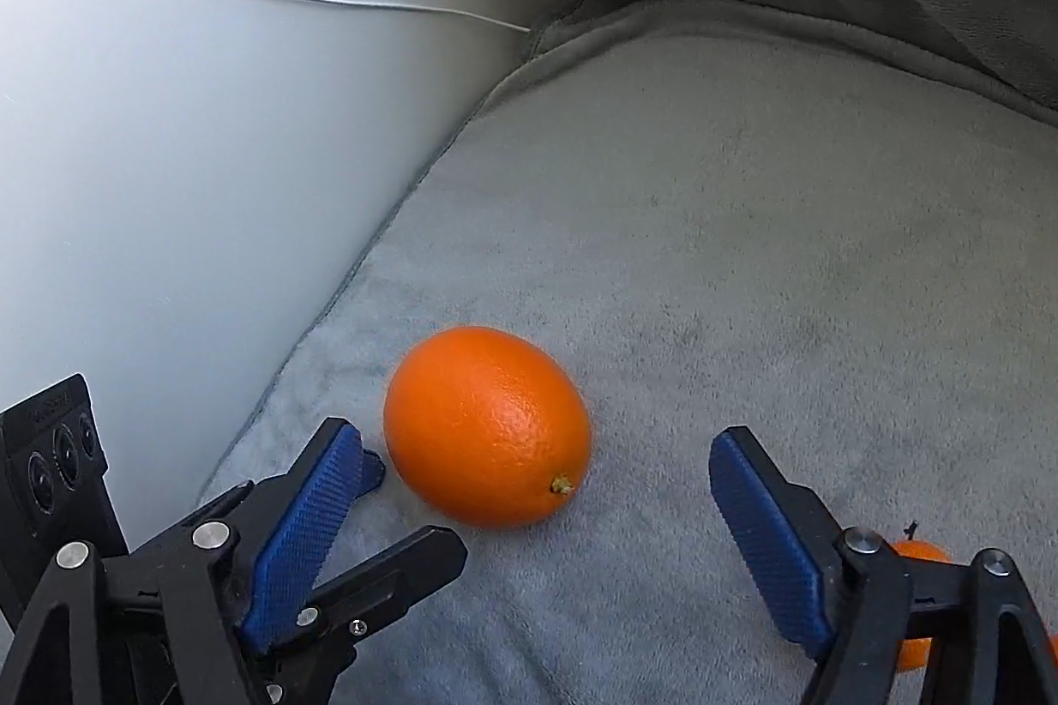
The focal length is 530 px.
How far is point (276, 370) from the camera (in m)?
0.299
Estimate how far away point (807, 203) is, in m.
0.177
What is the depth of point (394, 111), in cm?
29.4
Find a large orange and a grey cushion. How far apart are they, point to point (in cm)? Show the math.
Large orange: at (485, 423), depth ≈ 14.7 cm
Grey cushion: at (947, 307), depth ≈ 13.2 cm
Difference in the image plane ≈ 15.1 cm
Depth difference = 14.7 - 13.2 = 1.5 cm
Distance = sqrt(difference in the image plane^2 + depth difference^2) = sqrt(15.1^2 + 1.5^2) = 15.2 cm
